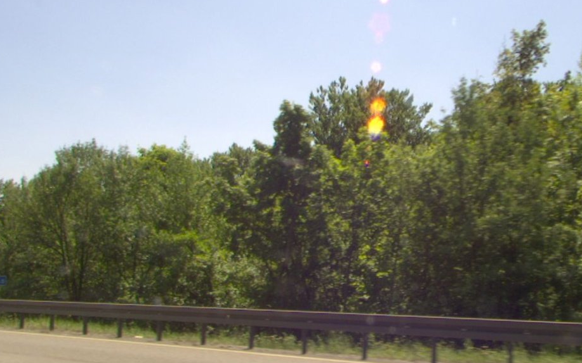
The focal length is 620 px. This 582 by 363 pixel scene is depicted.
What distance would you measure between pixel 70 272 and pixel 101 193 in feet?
14.1

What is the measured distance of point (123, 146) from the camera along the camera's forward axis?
81.2ft

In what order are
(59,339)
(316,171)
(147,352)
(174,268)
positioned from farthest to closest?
(174,268), (316,171), (59,339), (147,352)

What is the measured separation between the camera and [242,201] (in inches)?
843

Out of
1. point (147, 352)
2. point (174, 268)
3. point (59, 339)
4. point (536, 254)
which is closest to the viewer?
point (147, 352)

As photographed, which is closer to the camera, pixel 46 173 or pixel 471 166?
pixel 471 166

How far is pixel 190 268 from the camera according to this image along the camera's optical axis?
24203 mm

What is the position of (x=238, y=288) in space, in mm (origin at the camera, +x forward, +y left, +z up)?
(23011, 1895, -3818)

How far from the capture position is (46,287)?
29154 mm

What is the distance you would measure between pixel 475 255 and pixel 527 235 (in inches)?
95.6

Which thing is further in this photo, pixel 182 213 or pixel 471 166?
pixel 182 213

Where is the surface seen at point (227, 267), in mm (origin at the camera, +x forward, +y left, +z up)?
(27062, 2713, -3586)

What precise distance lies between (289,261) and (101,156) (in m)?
9.57

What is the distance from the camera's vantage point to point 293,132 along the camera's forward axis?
70.9 ft

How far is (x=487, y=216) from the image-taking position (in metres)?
14.2

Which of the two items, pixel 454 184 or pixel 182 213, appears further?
pixel 182 213

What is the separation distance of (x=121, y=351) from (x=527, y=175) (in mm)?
9695

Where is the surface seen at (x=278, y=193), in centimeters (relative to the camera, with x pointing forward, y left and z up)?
(2143, 39, -41)

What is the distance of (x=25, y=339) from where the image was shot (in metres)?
14.0

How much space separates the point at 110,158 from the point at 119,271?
15.6 ft

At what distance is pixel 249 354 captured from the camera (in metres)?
11.0

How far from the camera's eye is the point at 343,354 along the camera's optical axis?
11.9m

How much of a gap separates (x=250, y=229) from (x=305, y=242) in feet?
13.0
